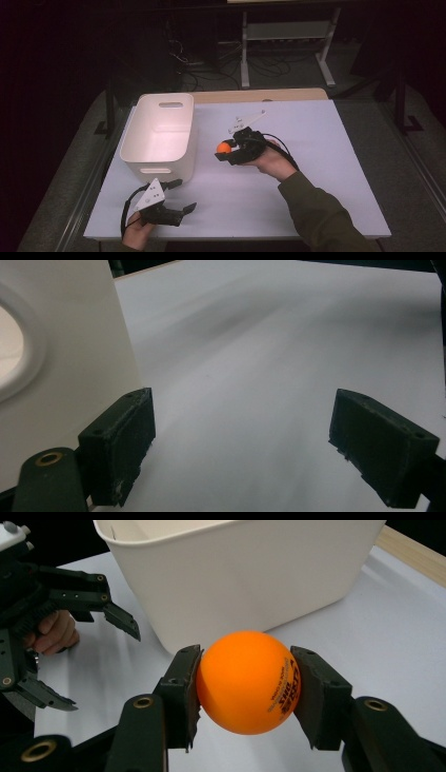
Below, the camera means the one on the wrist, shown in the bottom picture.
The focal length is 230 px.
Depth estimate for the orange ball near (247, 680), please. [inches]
2.6
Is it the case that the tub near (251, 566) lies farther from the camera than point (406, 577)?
No
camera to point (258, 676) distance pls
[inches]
2.6
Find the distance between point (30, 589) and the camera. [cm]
19.4
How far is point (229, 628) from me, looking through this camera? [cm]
23.3
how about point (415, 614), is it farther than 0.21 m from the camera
Yes
